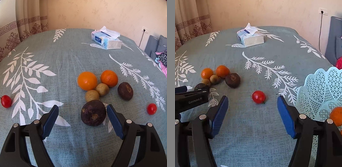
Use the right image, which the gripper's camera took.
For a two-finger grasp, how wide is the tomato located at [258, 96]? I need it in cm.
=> Roughly 3.0cm.
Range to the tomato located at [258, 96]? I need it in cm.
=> Roughly 19.1cm.
